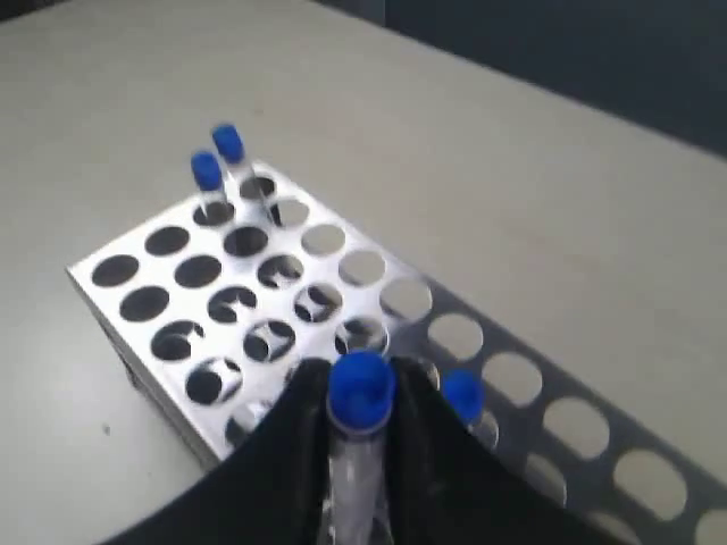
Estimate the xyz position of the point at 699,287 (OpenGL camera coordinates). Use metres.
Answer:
(0.204, -0.023, -0.343)

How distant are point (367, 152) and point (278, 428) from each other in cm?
38.7

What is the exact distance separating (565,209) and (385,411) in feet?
1.09

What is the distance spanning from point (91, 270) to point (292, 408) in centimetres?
19.6

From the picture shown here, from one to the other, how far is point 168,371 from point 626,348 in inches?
9.61

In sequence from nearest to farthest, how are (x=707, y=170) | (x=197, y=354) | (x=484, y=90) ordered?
(x=197, y=354), (x=707, y=170), (x=484, y=90)

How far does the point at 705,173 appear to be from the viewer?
417mm

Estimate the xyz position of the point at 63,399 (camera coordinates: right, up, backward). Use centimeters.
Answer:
(-16.4, -8.2, -31.0)

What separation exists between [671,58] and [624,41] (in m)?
0.07

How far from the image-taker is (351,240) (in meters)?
0.26

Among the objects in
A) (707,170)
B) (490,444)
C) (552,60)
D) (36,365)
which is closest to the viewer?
(490,444)

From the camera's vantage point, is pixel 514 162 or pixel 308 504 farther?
pixel 514 162

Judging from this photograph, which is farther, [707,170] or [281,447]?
[707,170]

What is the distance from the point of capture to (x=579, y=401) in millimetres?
198

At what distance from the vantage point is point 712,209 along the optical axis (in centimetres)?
39.0

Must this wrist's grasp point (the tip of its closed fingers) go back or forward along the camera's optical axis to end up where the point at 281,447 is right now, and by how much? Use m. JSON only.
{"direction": "back", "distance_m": 0.039}

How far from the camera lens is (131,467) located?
0.920 ft

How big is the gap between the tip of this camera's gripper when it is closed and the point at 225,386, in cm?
10.8

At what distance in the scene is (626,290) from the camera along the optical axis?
34.4 cm

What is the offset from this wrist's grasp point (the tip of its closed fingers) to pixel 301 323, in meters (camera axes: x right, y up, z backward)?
(-0.024, 0.002, -0.110)

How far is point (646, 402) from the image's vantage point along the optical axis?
29.3 centimetres

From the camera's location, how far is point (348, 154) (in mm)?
457

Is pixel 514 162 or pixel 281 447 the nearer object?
pixel 281 447

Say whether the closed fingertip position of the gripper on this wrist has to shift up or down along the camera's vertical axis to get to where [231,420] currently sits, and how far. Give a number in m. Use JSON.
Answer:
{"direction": "down", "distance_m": 0.029}

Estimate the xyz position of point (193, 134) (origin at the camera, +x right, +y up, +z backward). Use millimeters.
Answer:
(-147, 101, -491)

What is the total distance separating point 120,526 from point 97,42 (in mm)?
554

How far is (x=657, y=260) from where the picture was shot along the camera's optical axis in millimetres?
360
